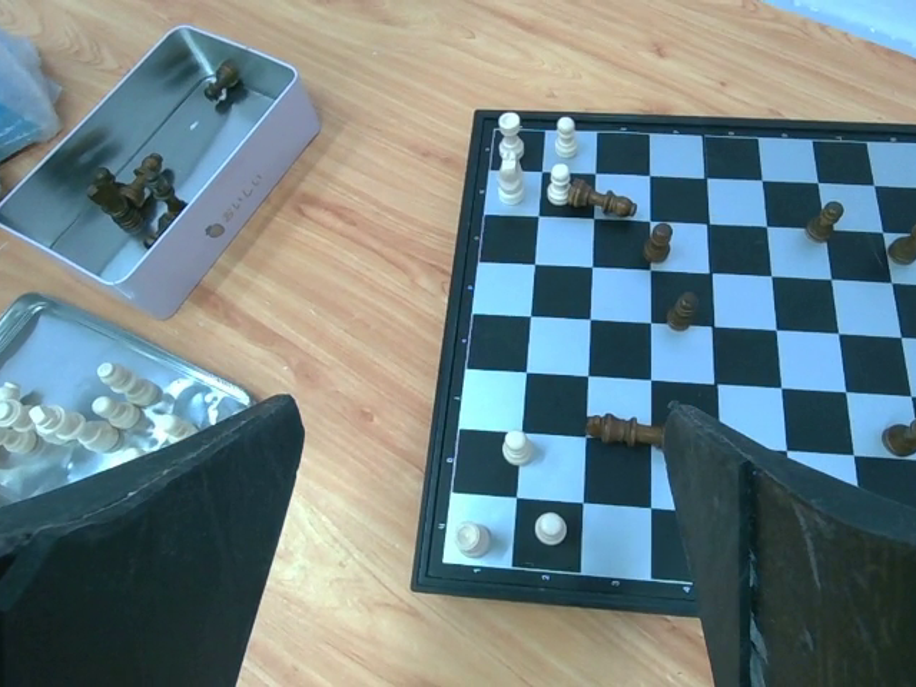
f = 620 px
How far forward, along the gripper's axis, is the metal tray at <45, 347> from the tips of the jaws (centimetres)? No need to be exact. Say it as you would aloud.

seventeen centimetres

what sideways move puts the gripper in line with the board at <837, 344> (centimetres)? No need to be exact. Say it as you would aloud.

right: twenty centimetres

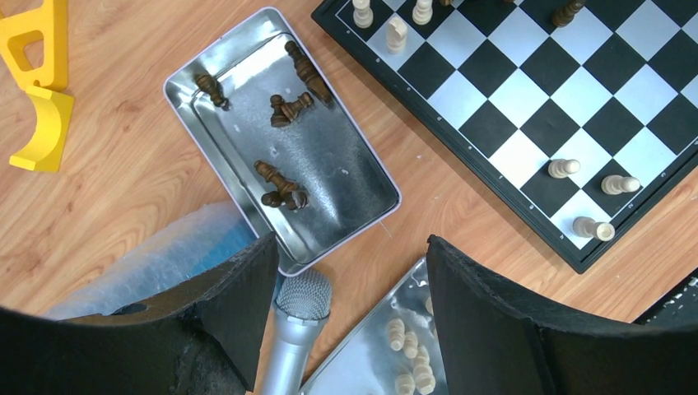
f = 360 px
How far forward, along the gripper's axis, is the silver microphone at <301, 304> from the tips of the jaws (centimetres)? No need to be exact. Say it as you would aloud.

three centimetres

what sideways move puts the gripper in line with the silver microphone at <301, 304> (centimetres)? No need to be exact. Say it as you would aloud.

left: four centimetres

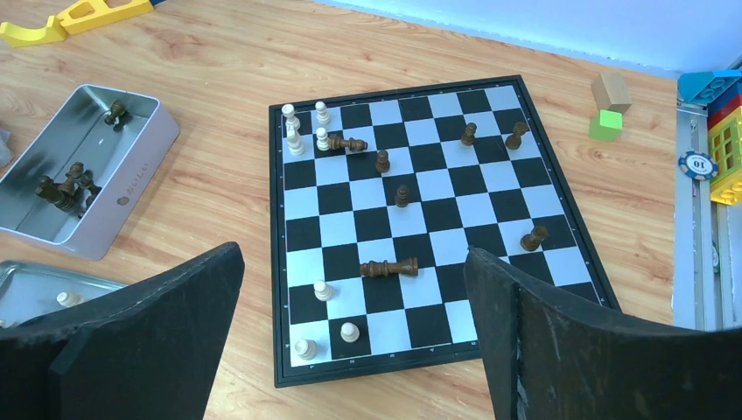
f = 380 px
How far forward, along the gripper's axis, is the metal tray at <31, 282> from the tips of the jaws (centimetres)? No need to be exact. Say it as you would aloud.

eleven centimetres

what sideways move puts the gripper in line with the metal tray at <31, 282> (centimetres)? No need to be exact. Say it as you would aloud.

left: thirty-five centimetres

